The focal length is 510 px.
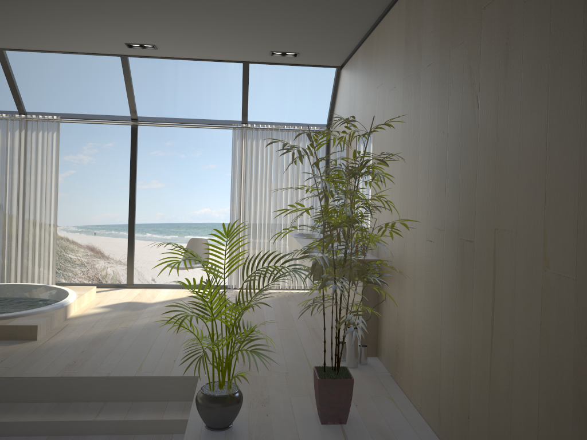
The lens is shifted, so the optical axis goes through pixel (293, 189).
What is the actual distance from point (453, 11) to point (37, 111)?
48.1 feet

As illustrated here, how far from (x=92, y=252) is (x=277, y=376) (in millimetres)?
13557

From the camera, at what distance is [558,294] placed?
68.3 inches

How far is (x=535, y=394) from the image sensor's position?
1852 mm

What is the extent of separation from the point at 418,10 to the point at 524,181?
1.72 m

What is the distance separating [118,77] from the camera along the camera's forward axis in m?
15.9

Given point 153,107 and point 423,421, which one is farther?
point 153,107

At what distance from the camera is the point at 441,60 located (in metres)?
2.85

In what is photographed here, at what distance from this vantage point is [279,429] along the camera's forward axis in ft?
9.08

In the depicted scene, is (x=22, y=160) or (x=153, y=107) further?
(x=153, y=107)

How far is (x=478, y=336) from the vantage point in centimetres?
231

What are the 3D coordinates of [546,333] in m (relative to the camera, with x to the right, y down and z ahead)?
(0.89, 0.51, 1.80)

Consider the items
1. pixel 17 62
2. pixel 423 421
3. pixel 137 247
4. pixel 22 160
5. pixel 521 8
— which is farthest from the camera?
pixel 137 247

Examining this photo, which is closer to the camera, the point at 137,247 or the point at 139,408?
the point at 139,408

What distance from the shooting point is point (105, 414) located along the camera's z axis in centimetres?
325

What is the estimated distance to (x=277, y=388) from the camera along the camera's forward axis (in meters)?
3.32

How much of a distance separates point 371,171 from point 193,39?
299 cm

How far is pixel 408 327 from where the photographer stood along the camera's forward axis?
3.28 meters

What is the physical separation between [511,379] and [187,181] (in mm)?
15163

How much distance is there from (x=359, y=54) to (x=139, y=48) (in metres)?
2.32

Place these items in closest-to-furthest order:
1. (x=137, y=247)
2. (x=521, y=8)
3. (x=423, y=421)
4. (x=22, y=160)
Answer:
(x=521, y=8), (x=423, y=421), (x=22, y=160), (x=137, y=247)

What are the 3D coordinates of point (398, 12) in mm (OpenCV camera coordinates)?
(768, -1291, 3707)

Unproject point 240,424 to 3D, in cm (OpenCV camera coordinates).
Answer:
(-29, 130, 281)
